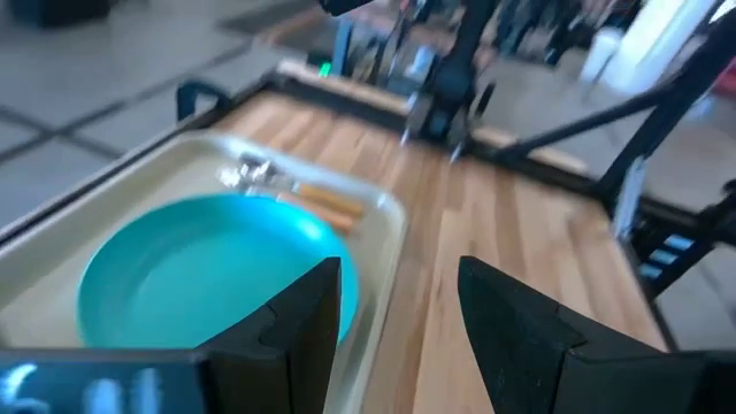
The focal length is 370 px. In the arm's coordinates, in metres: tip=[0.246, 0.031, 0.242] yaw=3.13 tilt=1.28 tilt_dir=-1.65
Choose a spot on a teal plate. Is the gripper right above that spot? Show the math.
Teal plate: at (213, 252)
Spot straight below the gripper: below the image
Gap right in the image ≈ -0.135 m
Gap up in the image ≈ 0.225 m
Image right, in the arm's axes = (cos(yaw), sin(yaw)) = (cos(3.13), sin(3.13)) = (-1.000, 0.012)
Image up, in the arm's axes = (-sin(yaw), cos(yaw)) = (-0.012, -1.000)
Move = gap right × image right + gap up × image up = -0.135 × (-1.000, 0.012) + 0.225 × (-0.012, -1.000) = (0.132, -0.227) m
Target = tip + move = (0.246, 0.031) + (0.132, -0.227) = (0.378, -0.196) m
Length of the move = √(0.132² + (-0.227)²) = 0.263 m
Lined up (within 0.02 m)? 0.263 ≥ 0.02, so no
